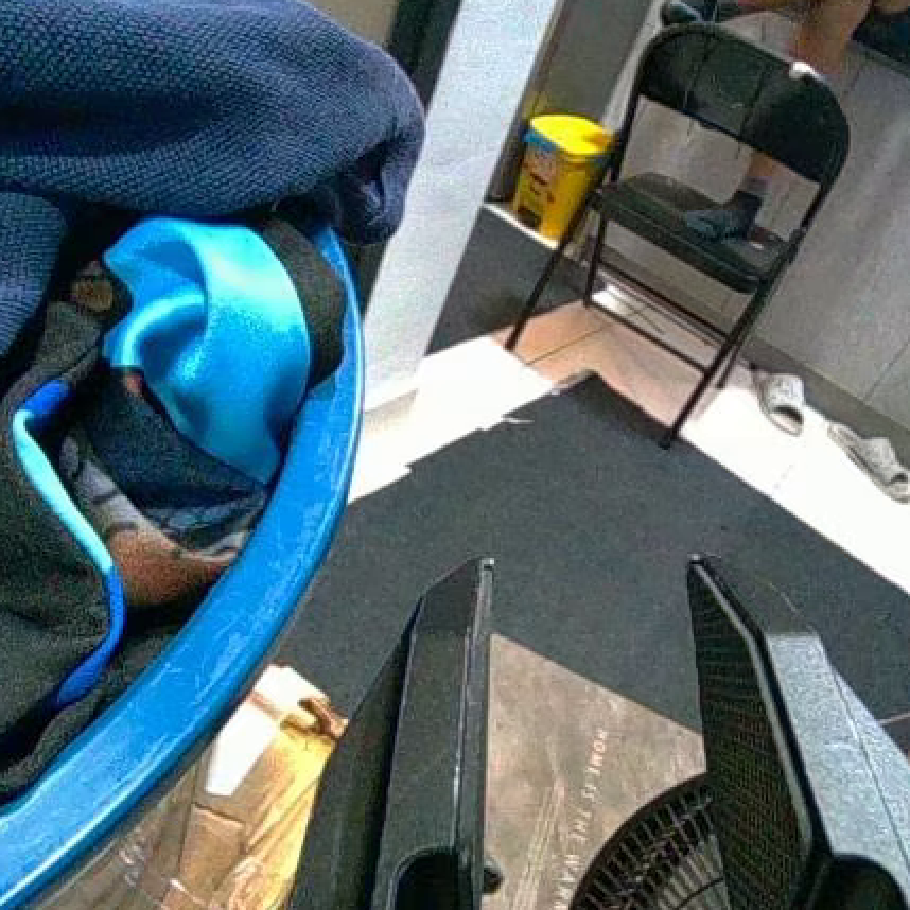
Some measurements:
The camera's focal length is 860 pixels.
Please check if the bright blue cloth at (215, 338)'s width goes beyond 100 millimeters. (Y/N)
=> N
